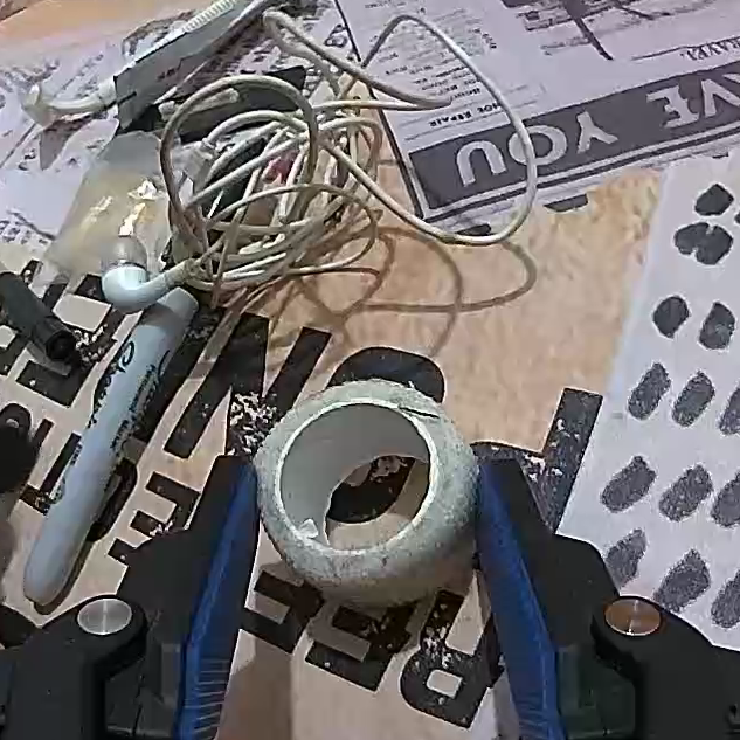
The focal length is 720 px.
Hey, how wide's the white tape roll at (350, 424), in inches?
1.4 inches
